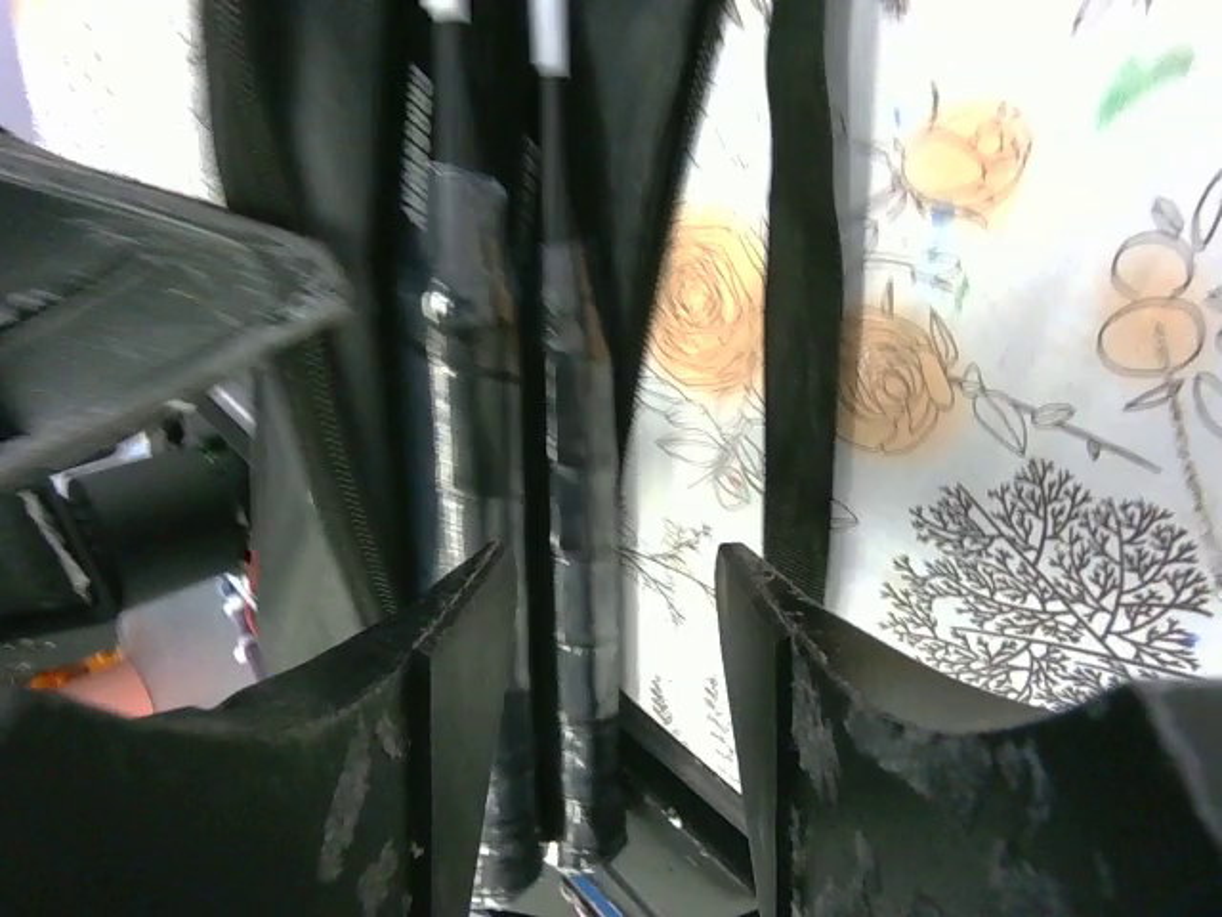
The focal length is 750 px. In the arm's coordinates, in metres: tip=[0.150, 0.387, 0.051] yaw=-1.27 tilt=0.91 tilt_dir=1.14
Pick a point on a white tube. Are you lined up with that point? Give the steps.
White tube: pixel (548, 46)
Where the gripper would land, going straight down: (714, 517)
Error right in the picture ≈ -0.030 m
Error up in the picture ≈ 0.098 m
Picture right, in the arm's axes = (cos(yaw), sin(yaw)) = (cos(-1.27), sin(-1.27)) = (0.296, -0.955)
Picture up, in the arm's axes = (-sin(yaw), cos(yaw)) = (0.955, 0.296)
Move = error right · picture right + error up · picture up = -0.030 · (0.296, -0.955) + 0.098 · (0.955, 0.296) = (0.085, 0.058) m
New position = tip + move = (0.150, 0.387) + (0.085, 0.058) = (0.235, 0.445) m
Distance to move = √(0.085² + 0.058²) = 0.103 m
Lined up (within 0.02 m)? 0.103 ≥ 0.02, so no
